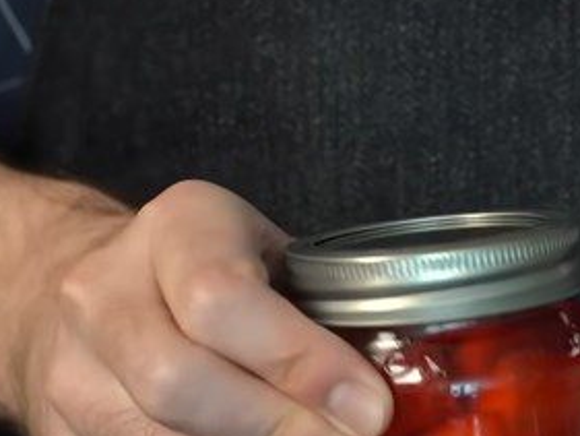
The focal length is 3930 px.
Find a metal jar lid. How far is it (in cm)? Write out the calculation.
Location: (436, 269)
Edge pixels: (283, 282), (578, 255)
Size in pixels = √((578 - 283)² + (282 - 255)²) = 296 px
Real size ≈ 6.7 cm
Depth = focal length · real size / size in pixels = 3930 · 6.7 / 296 = 89.0 cm
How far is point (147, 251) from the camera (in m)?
0.907
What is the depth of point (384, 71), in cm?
105.2
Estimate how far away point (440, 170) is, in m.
1.053
